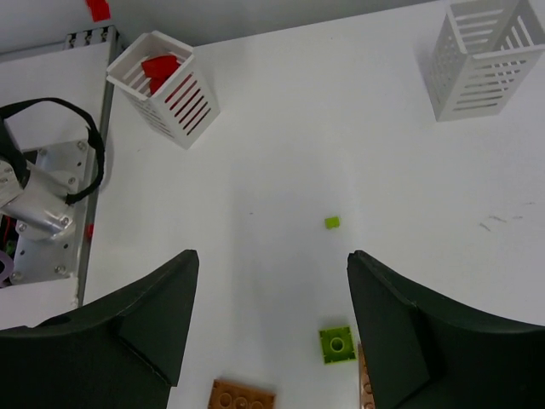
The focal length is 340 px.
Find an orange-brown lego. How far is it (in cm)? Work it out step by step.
Location: (230, 395)
Edge pixels: (211, 394), (272, 394)
Apparent size = 272 - 211 = 61 px
Real size ~ 6.1 cm
Depth = focal length * real size / apparent size = 340 * 6.1 / 61 = 34.0 cm
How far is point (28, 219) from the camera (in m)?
0.389
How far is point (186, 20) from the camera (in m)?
0.590
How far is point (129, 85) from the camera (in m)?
0.416
